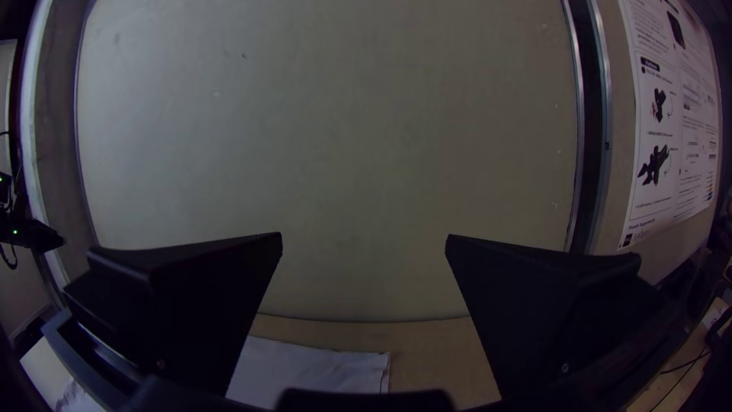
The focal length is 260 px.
What depth does the camera see the spot at (253, 151) at?
=> ~463 mm
What's the z-distance of the shirt at (305, 370) from the camera?
=> ~360 mm
Which lies at a shorter distance from the camera: the spot at (374, 327) or the spot at (498, 262)?
=> the spot at (498, 262)
Between the spot at (529, 62) and the shirt at (305, 370), how far is it?
=> ~689 mm
At what distance from the camera does the spot at (435, 306) appear?
=> ~492 mm
Estimate how far from the lens the spot at (529, 62) is.
=> ~383 mm
